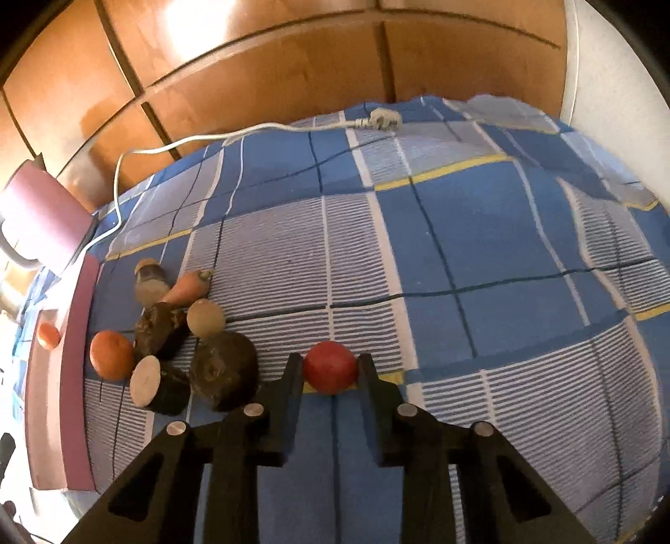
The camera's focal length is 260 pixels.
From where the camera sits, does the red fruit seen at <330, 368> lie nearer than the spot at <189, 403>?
Yes
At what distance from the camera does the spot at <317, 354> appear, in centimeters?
11.1 centimeters
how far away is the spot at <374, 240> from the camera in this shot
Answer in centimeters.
17.0 centimeters
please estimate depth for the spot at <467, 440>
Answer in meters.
0.064 meters
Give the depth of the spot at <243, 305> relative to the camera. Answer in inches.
6.4 inches
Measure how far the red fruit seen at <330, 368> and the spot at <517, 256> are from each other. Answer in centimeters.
14.4 centimeters
